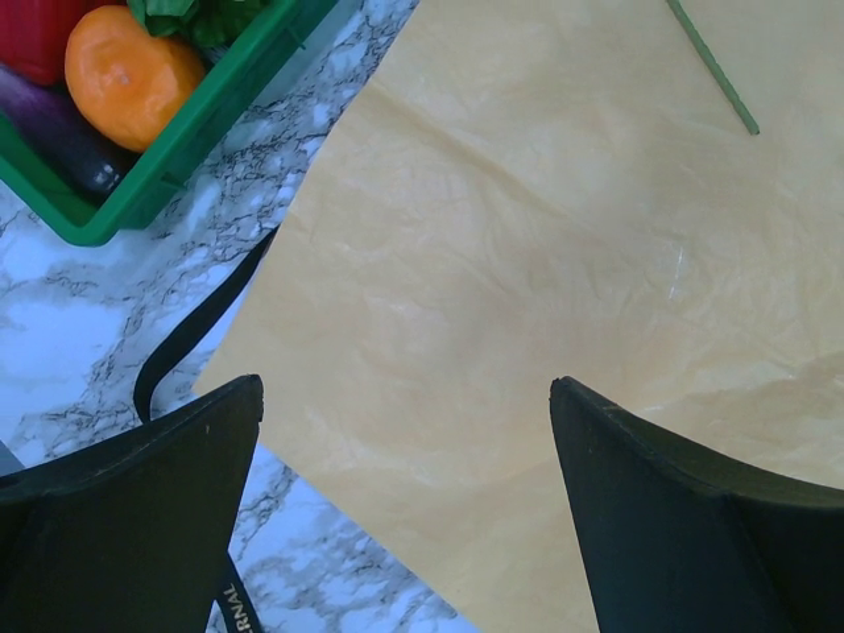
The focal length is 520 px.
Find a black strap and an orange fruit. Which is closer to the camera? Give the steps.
Black strap: at (232, 599), depth ≈ 38.5 cm
Orange fruit: at (129, 78), depth ≈ 30.2 cm
Depths: 30.2 < 38.5
Closer to the camera: orange fruit
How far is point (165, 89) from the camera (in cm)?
30.3
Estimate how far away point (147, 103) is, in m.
0.304
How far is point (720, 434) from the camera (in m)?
0.342
